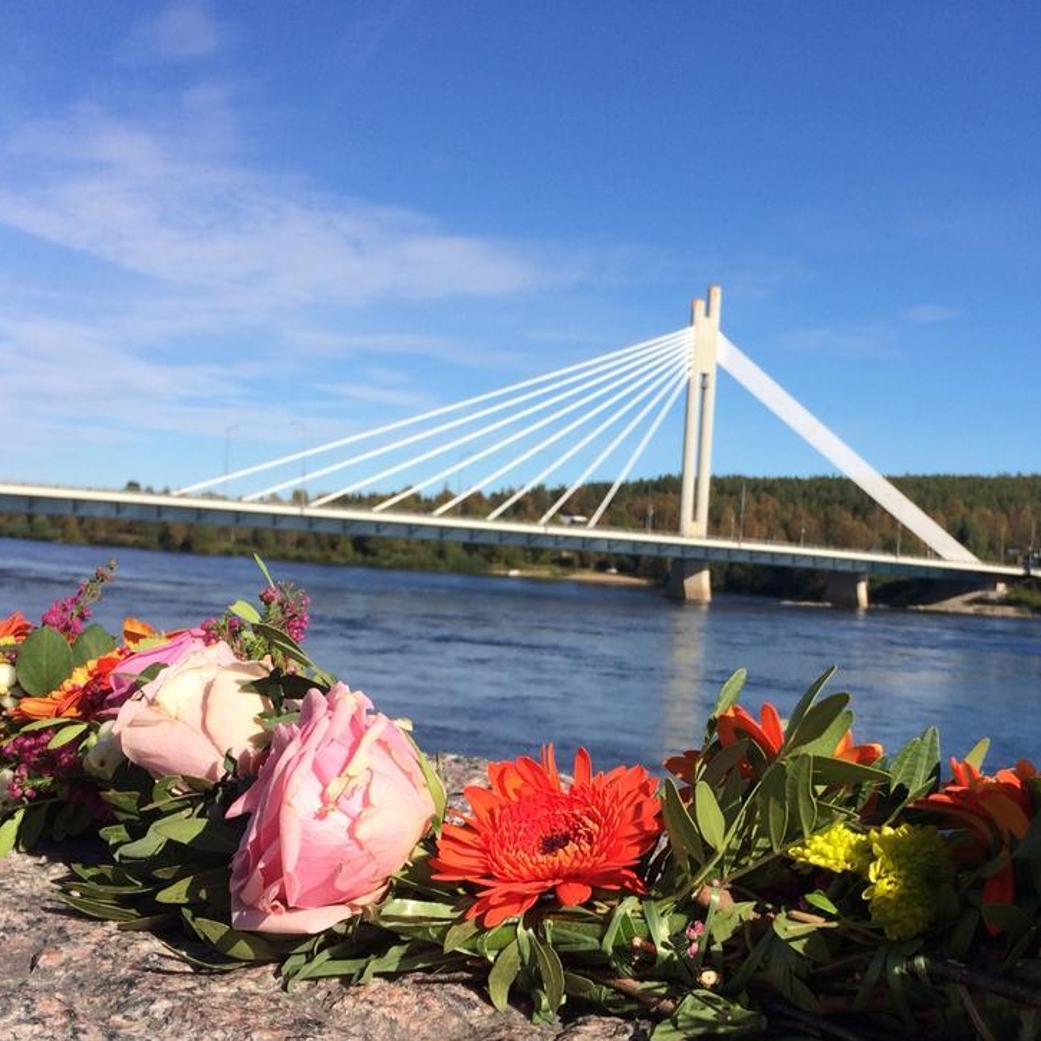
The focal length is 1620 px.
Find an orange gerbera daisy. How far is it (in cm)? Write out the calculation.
Location: (550, 834)
Endpoints: (432, 865), (658, 804)
Apparent size = √((658 - 432)² + (865 - 804)²) = 234 px
Physical size ≈ 6.1 cm
Distance = focal length × physical size / apparent size = 1620 × 6.1 / 234 = 42.2 cm
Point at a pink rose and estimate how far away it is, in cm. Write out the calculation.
Location: (326, 817)
Endpoints: (269, 932), (378, 714)
Apparent size = √((378 - 269)² + (932 - 714)²) = 244 px
Physical size ≈ 6.2 cm
Distance = focal length × physical size / apparent size = 1620 × 6.2 / 244 = 41.2 cm
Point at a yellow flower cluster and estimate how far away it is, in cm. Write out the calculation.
Location: (888, 870)
Endpoints: (810, 836), (942, 895)
Apparent size = √((942 - 810)² + (895 - 836)²) = 145 px
Physical size ≈ 3.5 cm
Distance = focal length × physical size / apparent size = 1620 × 3.5 / 145 = 39.1 cm
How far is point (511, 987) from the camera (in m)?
0.436
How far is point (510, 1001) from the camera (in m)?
0.434
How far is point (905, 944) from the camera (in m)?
0.392
